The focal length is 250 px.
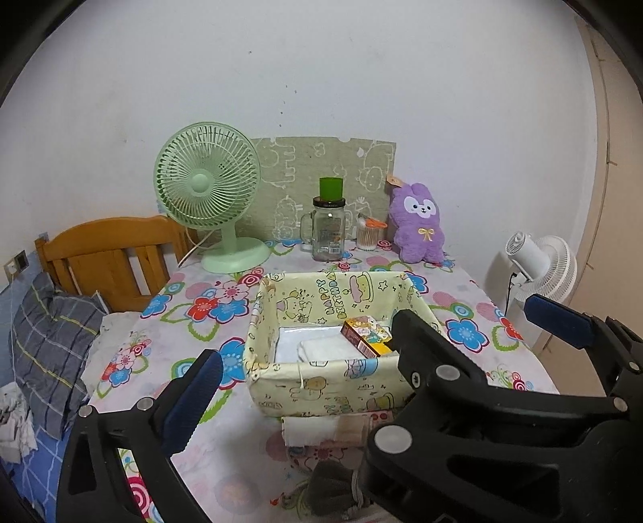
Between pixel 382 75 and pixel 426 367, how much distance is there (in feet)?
2.270

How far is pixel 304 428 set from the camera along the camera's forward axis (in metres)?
0.215

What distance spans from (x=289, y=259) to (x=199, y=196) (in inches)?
10.25

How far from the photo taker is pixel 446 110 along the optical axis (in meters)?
0.510

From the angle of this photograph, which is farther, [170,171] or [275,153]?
[275,153]

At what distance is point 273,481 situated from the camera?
178 millimetres

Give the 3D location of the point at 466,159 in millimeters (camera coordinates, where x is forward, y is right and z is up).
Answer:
(584, 424, 361)

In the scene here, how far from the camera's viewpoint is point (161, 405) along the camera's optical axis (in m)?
0.062

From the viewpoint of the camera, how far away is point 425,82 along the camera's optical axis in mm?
466

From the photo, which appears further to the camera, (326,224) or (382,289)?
(326,224)

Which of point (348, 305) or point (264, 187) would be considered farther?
point (264, 187)

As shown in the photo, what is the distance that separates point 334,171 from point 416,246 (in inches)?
11.07

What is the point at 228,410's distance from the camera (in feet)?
0.806

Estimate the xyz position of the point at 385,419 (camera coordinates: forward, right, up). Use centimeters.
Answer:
(23.5, 6.7, -15.1)

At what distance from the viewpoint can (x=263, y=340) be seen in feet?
0.807

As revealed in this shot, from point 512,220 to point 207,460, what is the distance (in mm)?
1032

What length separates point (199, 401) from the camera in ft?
0.261

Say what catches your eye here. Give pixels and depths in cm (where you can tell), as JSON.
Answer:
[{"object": "cream cartoon-print fabric basket", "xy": [322, 386], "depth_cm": 20.4}, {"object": "cotton swab tub", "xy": [368, 235], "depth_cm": 60.9}, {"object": "dark grey cloth", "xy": [334, 487], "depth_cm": 15.2}, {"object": "glass jar mug", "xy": [328, 233]}, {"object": "purple plush bunny", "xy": [418, 225], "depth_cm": 55.4}, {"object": "wooden headboard", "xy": [109, 258]}]
